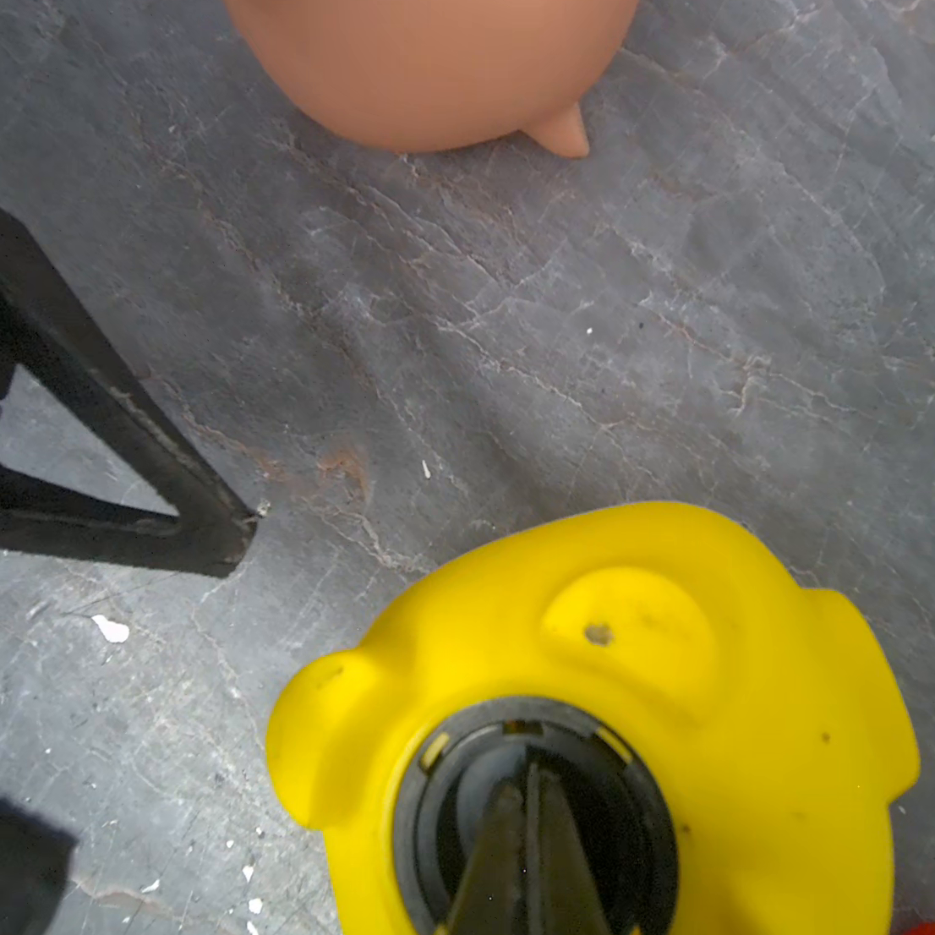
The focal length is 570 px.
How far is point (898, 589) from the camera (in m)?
0.198
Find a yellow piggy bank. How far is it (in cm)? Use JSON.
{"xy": [765, 677], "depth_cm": 9.0}
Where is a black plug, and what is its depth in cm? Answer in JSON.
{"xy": [423, 817], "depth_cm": 9.3}
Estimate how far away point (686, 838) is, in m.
0.087
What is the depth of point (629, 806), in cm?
8.8
